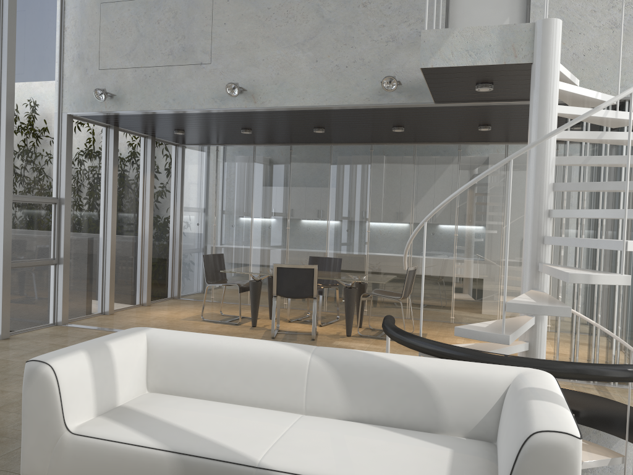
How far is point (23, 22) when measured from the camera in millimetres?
6341

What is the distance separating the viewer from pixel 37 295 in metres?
6.72

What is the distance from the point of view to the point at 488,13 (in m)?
5.46

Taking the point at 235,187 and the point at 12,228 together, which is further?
the point at 235,187

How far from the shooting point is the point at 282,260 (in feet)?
29.5

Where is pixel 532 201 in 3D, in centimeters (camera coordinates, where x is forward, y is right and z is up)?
(410, 162, 27)

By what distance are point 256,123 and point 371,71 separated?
1.95 m

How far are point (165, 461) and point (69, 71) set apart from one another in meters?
5.88

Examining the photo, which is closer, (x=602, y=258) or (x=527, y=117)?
(x=602, y=258)

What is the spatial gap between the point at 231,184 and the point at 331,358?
6570 mm

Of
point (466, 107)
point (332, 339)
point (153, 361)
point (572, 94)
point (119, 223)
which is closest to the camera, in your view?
point (153, 361)

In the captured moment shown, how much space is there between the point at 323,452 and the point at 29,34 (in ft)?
20.3

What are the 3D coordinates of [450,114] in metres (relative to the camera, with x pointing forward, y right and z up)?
(6.12, 1.50, 1.37)

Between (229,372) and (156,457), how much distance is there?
28.8 inches

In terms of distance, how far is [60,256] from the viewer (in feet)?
22.9

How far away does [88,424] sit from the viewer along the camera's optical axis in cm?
276

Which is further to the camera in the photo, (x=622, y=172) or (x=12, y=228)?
(x=12, y=228)

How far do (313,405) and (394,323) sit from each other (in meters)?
1.34

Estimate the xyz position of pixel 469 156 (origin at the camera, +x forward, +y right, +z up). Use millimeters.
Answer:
(8113, 2264, 1203)

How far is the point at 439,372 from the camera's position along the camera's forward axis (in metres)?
2.89

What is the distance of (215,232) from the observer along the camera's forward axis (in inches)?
368

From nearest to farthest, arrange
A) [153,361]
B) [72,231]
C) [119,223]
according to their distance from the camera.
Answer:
[153,361], [72,231], [119,223]

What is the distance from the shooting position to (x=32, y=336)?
6318 millimetres
